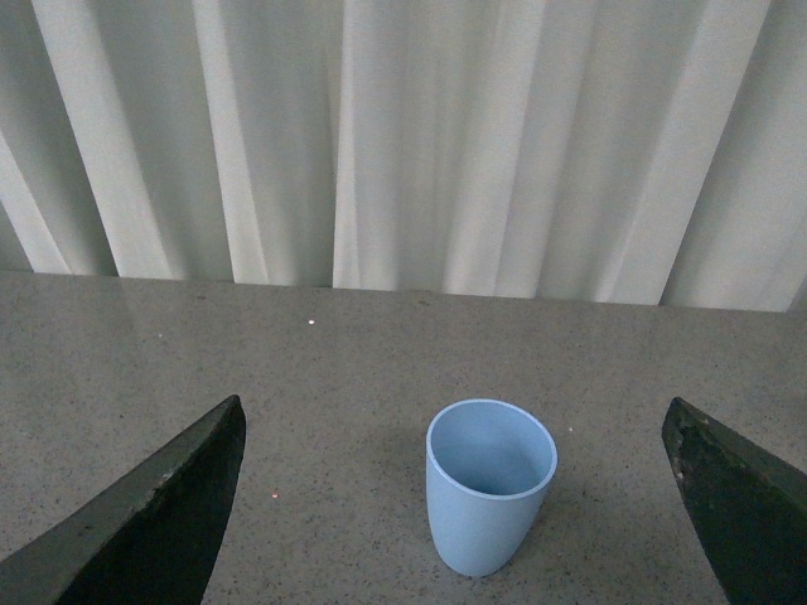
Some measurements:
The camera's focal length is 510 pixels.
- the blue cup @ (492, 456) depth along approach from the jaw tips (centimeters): 18.3
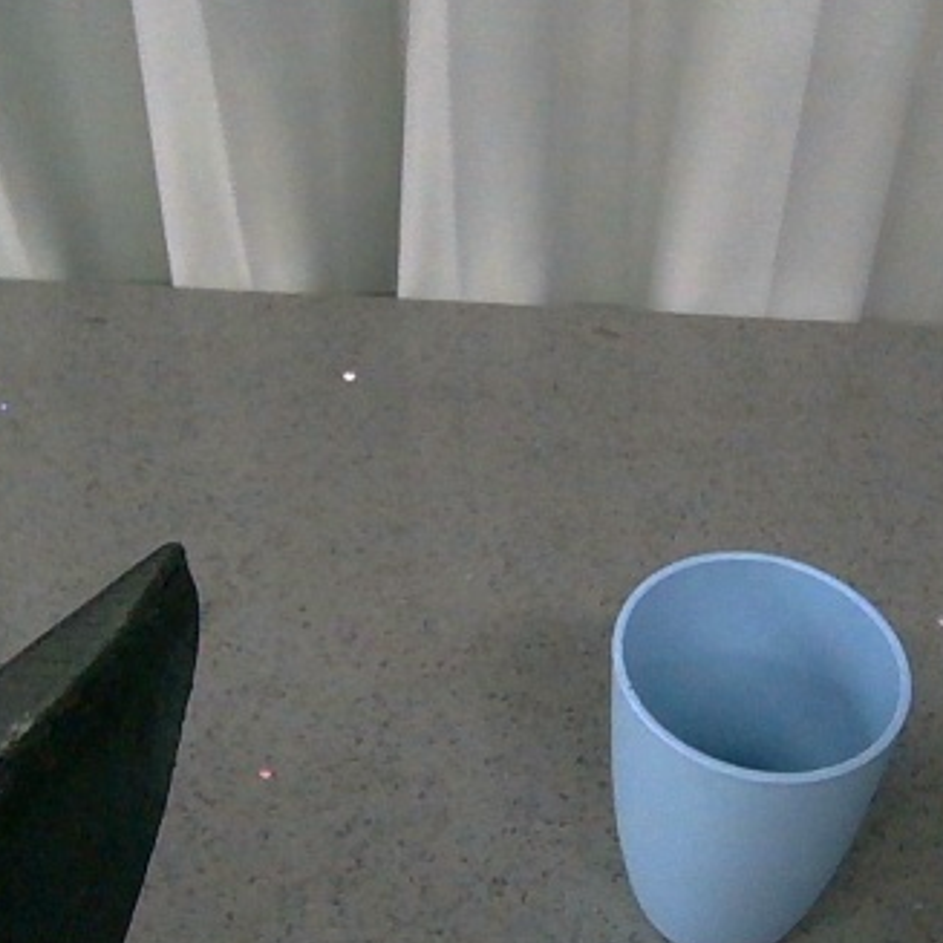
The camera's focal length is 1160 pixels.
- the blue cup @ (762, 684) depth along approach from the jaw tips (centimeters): 18.3
